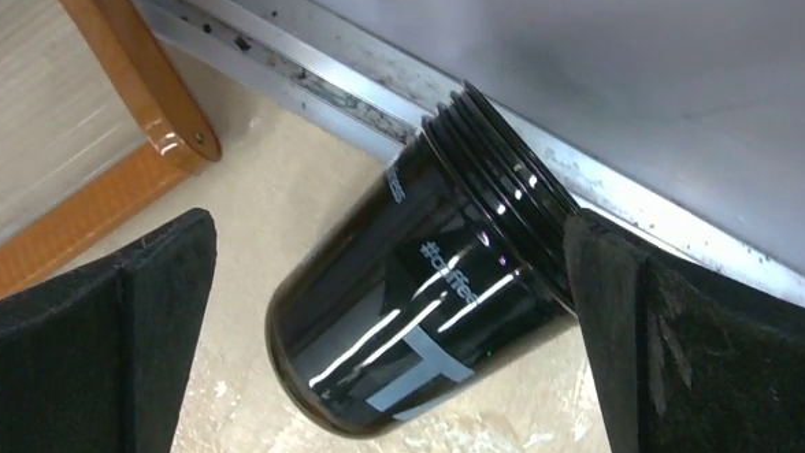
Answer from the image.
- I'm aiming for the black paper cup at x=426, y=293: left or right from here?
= right
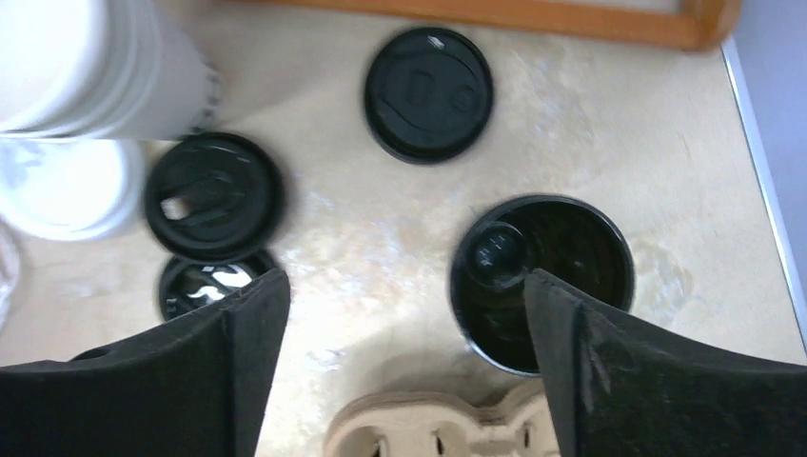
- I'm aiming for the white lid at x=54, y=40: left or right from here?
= left
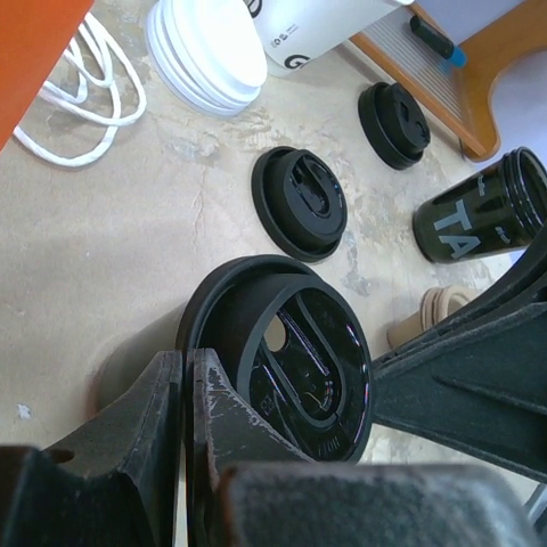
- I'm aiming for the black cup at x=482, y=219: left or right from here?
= right
